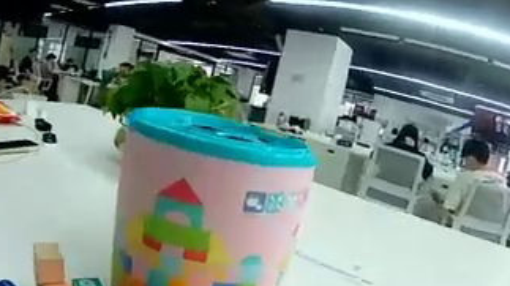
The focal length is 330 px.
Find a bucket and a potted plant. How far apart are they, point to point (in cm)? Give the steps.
Bucket: pixel (212, 198), depth ≈ 25.8 cm
Potted plant: pixel (157, 84), depth ≈ 71.7 cm
Gap across the image ≈ 28.3 cm
Depth gap = 71.7 - 25.8 = 45.9 cm
Total distance = √(gap across the image² + depth gap²) = √(28.3² + 45.9²) = 53.9 cm
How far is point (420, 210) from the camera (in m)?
2.704
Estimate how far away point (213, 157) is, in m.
0.252
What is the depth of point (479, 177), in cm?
203.0
